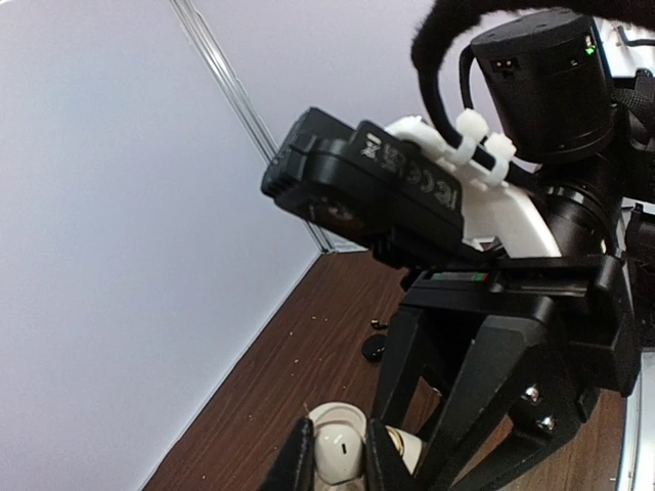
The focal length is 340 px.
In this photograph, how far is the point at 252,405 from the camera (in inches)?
22.80

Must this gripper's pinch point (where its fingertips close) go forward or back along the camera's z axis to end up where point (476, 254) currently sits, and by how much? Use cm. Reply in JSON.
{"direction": "forward", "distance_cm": 2.0}

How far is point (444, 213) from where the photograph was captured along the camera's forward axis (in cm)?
8.5

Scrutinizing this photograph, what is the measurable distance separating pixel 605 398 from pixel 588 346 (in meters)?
0.349

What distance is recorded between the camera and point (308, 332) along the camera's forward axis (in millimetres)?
680

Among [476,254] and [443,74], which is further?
[443,74]

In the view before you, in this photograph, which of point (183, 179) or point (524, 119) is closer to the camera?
point (524, 119)

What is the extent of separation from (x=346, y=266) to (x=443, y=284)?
26.94 inches

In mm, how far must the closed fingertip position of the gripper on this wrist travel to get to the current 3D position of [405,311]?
58

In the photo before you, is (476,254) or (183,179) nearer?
(476,254)

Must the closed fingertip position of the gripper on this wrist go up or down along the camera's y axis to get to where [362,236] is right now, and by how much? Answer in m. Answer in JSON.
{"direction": "up", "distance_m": 0.059}

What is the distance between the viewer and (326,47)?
1.941 feet

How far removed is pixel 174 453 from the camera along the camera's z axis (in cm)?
55.4

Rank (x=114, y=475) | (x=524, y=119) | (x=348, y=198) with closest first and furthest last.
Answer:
(x=348, y=198)
(x=524, y=119)
(x=114, y=475)

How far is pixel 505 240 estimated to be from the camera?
108 mm

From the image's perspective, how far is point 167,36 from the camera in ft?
2.060

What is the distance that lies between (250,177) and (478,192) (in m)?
0.768

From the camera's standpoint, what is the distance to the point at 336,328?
65.1 centimetres

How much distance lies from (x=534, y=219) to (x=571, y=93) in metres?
0.059

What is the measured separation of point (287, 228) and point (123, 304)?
453mm

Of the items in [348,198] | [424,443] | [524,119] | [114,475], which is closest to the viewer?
[348,198]

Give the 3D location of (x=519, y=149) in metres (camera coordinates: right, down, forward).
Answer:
(0.084, -0.049, 0.138)

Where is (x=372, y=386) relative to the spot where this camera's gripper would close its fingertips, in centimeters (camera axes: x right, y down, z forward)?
(5.3, 14.6, 40.7)

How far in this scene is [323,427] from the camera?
89 millimetres

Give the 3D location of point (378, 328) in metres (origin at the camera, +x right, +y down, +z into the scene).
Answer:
(0.073, 0.128, 0.596)

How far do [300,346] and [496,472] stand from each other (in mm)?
585

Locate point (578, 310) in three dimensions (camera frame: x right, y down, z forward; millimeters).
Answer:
(75, 17, 88)
